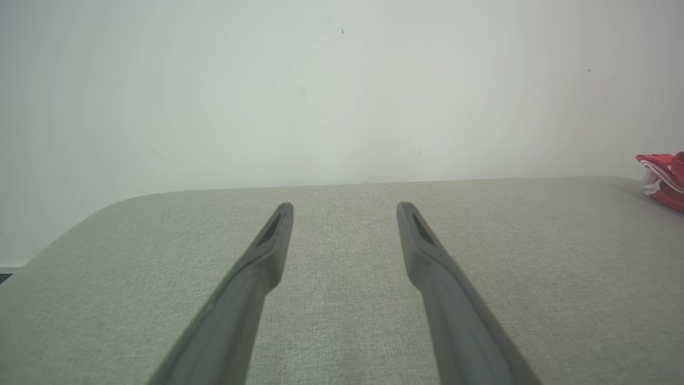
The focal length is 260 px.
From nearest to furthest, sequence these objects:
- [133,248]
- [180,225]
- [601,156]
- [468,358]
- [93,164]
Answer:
[468,358] < [133,248] < [180,225] < [93,164] < [601,156]

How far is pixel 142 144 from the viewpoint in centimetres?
54.1

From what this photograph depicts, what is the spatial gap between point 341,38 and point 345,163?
25.6 cm

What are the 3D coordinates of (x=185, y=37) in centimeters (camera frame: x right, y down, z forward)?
(-28.7, -27.3, 46.8)

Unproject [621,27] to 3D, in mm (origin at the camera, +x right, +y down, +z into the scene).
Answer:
(628, -354, 535)

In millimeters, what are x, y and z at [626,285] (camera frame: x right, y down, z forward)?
(277, 97, 236)

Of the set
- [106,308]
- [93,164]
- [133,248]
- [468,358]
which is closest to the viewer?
[468,358]

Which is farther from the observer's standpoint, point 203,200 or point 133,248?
point 203,200

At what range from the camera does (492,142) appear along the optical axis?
2.035 ft

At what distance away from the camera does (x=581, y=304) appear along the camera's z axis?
0.720ft

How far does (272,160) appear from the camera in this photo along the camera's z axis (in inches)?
23.01

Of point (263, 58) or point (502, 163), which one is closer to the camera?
point (263, 58)

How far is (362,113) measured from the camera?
0.559m

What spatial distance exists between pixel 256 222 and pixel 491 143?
571 mm

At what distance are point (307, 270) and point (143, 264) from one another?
0.579ft

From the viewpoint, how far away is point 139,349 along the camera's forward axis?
190mm

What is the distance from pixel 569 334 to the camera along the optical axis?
0.646ft

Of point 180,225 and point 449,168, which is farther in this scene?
point 449,168

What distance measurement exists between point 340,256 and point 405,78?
421 millimetres

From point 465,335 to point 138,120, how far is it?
66.0 cm

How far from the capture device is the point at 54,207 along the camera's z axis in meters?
0.575

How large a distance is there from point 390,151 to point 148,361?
1.754 feet

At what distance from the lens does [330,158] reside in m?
0.596
